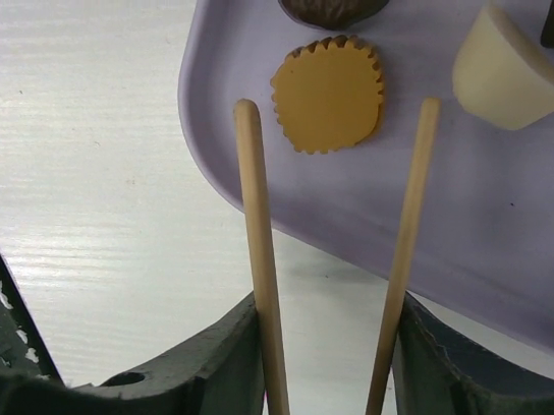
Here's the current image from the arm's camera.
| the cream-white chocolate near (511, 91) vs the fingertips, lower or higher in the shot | higher |
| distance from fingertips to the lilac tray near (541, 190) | 3 in |
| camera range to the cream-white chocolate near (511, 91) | 4 in |
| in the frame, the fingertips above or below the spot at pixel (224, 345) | above |
